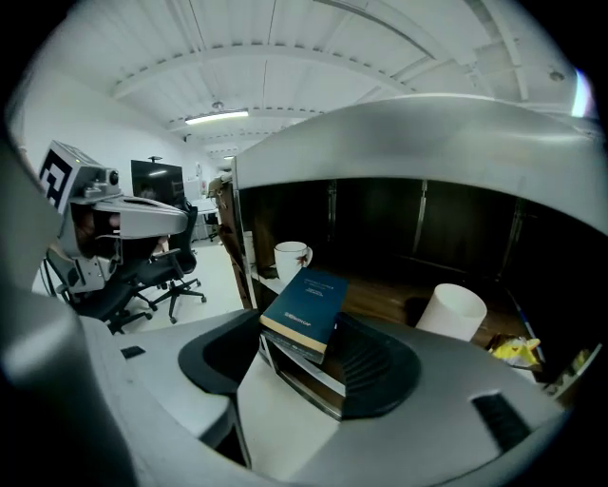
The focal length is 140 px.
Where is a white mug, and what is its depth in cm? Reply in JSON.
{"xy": [293, 259], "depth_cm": 30.1}
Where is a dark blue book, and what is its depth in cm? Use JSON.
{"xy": [309, 309], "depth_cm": 9.8}
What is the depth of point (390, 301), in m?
0.266
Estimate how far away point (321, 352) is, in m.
0.076
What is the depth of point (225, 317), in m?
0.070
